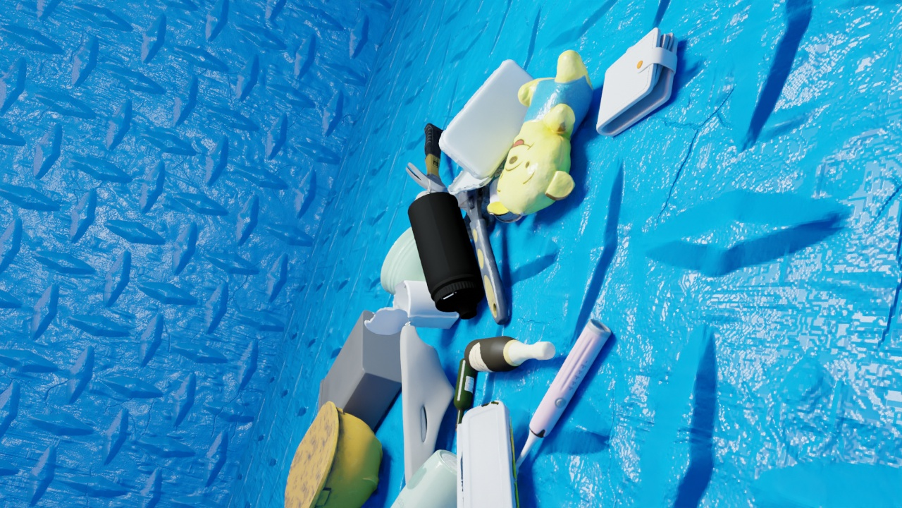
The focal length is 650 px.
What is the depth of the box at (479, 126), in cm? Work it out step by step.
Opposite edges: (528, 73), (448, 191)
Physical span across the view ~ 22.1 cm
Span in pixels = sqrt((528 - 448)**2 + (191 - 73)**2) = 143 px
Depth = focal length * physical span / span in pixels = 650 * 22.1 / 143 = 100.5 cm
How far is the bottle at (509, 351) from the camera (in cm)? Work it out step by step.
Opposite edges: (464, 355), (555, 351)
Physical span across the view ~ 11.5 cm
Span in pixels = sqrt((555 - 464)**2 + (355 - 351)**2) = 91 px
Depth = focal length * physical span / span in pixels = 650 * 11.5 / 91 = 82.1 cm
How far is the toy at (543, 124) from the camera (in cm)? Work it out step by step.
Opposite edges: (569, 50), (525, 215)
Physical span across the view ~ 23.4 cm
Span in pixels = sqrt((569 - 525)**2 + (215 - 50)**2) = 171 px
Depth = focal length * physical span / span in pixels = 650 * 23.4 / 171 = 88.9 cm
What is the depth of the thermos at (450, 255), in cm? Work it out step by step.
Opposite edges: (430, 193), (464, 319)
Physical span across the view ~ 20.7 cm
Span in pixels = sqrt((464 - 430)**2 + (319 - 193)**2) = 131 px
Depth = focal length * physical span / span in pixels = 650 * 20.7 / 131 = 102.7 cm
